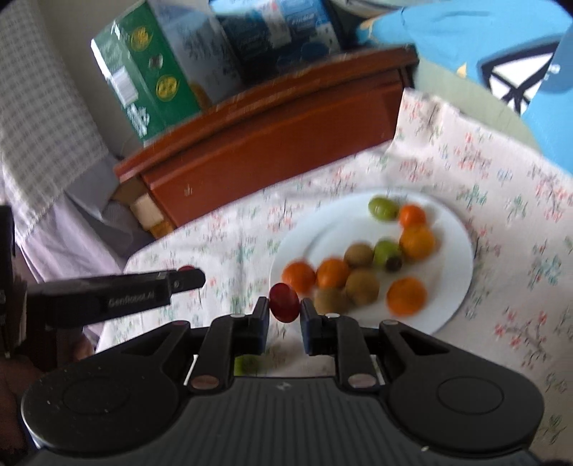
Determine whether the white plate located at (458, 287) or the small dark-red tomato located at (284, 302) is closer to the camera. small dark-red tomato
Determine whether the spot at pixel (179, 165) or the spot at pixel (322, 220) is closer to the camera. spot at pixel (322, 220)
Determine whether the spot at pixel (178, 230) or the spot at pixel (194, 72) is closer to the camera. spot at pixel (194, 72)
